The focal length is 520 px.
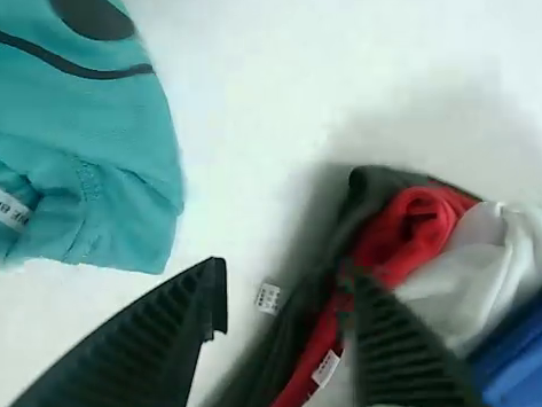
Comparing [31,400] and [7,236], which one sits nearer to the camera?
[31,400]

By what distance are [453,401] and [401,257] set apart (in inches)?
4.60

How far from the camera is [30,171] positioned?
208 mm

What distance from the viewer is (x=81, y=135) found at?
0.208 meters

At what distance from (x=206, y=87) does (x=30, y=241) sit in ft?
0.318

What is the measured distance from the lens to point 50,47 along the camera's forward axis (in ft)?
0.663

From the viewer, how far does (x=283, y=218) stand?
9.37 inches

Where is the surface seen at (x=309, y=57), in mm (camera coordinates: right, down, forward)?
(17, -64, 227)

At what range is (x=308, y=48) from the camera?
0.743ft

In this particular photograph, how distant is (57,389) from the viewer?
3.35 inches

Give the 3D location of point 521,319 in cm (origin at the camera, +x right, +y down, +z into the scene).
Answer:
(8.6, 4.0, 18.0)

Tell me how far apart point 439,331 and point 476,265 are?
0.028m

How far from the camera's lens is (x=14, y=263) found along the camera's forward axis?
0.215 metres

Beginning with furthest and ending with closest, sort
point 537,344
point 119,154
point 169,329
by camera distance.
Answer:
point 119,154 > point 537,344 > point 169,329

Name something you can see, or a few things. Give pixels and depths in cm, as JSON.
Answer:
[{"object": "crumpled teal shirt", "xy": [5, 99], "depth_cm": 19.9}]

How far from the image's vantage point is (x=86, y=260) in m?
0.220

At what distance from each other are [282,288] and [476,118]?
0.403ft

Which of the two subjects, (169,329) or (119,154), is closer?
(169,329)
